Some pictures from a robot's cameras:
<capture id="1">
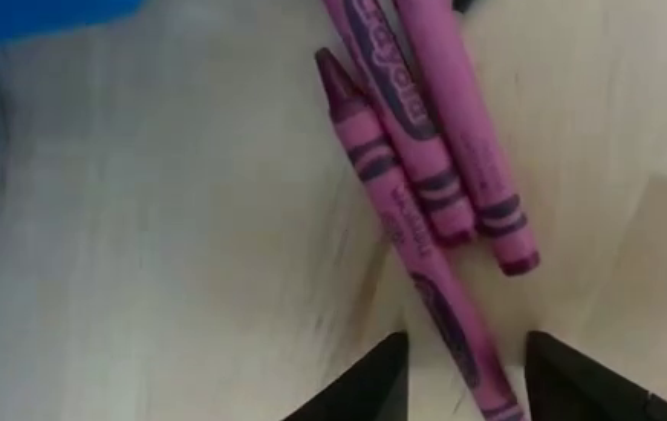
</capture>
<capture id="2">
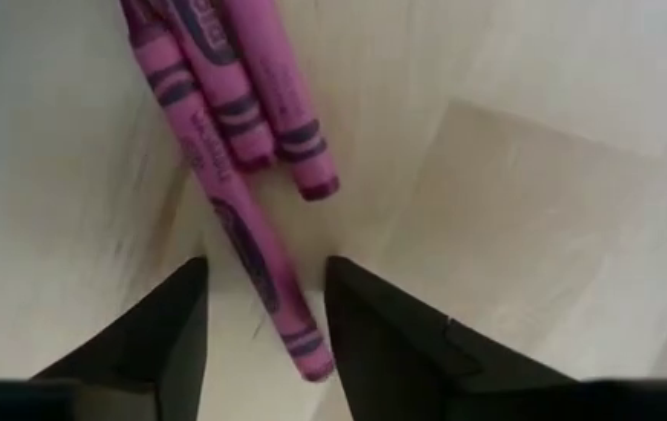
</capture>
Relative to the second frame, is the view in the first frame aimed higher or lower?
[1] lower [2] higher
2
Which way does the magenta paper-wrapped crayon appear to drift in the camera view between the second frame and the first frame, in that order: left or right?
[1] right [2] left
1
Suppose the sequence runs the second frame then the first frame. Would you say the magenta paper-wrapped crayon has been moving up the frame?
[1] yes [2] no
2
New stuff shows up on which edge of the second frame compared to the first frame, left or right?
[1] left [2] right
2
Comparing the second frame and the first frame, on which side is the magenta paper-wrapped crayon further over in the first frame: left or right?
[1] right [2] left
1
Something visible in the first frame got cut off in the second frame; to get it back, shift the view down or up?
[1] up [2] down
1
